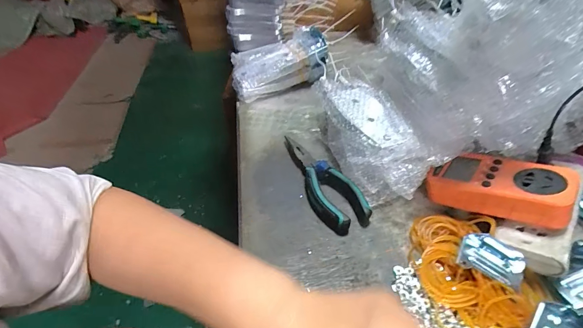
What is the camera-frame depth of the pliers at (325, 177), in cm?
38.9
